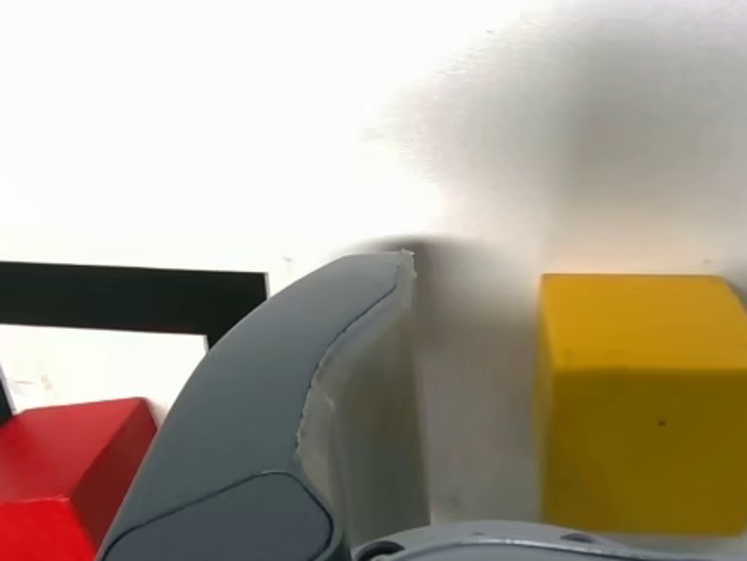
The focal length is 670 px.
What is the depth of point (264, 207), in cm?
15.3
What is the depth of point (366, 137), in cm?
14.3
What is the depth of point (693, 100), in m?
0.133
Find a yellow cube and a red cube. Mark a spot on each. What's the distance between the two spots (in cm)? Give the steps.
Yellow cube: at (658, 378), depth ~ 11.6 cm
Red cube: at (24, 515), depth ~ 15.1 cm
Difference across the image ~ 13.6 cm
Depth difference = 15.1 - 11.6 = 3.5 cm
Distance = sqrt(difference across the image**2 + depth difference**2) = sqrt(13.6**2 + 3.5**2) = 14.0 cm
